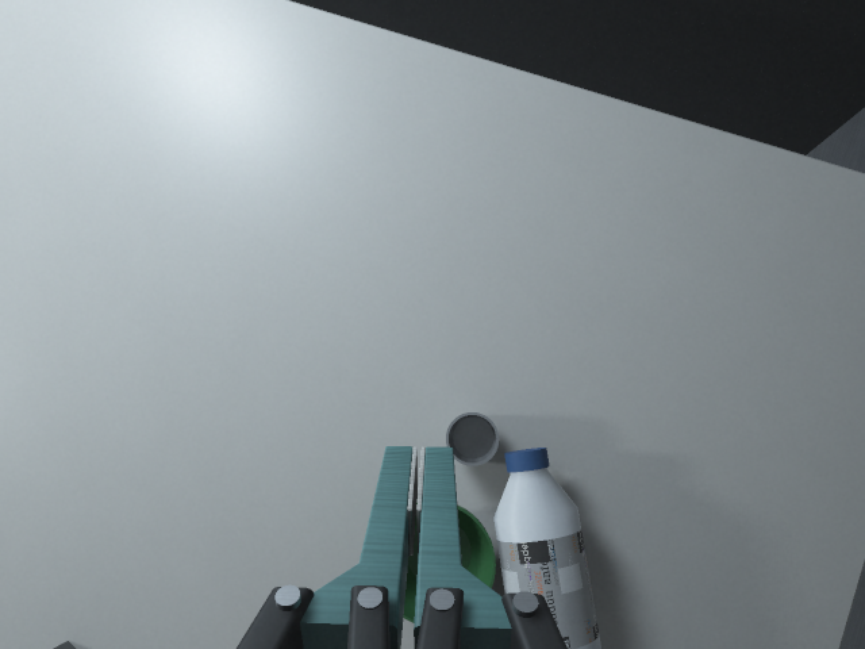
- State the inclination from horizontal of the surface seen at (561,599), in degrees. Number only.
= 13
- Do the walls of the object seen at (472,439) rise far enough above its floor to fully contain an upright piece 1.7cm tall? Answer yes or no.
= Yes
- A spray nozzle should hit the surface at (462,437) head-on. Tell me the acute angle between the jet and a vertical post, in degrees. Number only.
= 0
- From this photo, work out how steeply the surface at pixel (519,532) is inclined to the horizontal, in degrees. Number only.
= 28
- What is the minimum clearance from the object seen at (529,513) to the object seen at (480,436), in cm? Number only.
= 0.6
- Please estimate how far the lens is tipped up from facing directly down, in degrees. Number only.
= 9
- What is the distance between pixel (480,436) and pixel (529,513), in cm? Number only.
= 7.8
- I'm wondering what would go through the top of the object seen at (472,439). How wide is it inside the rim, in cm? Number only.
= 3.4
